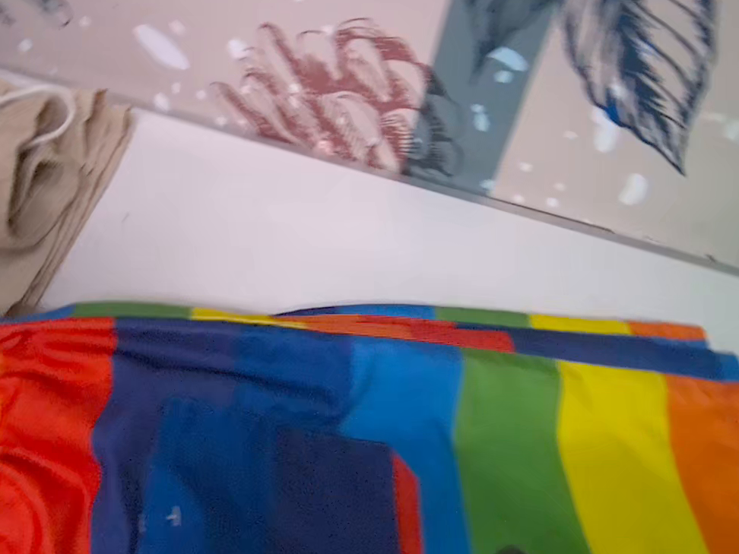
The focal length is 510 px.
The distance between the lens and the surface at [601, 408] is 37.2 cm.
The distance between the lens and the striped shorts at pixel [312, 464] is 28.0 cm.
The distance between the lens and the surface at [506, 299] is 43.9 cm.
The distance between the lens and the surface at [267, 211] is 45.1 cm.
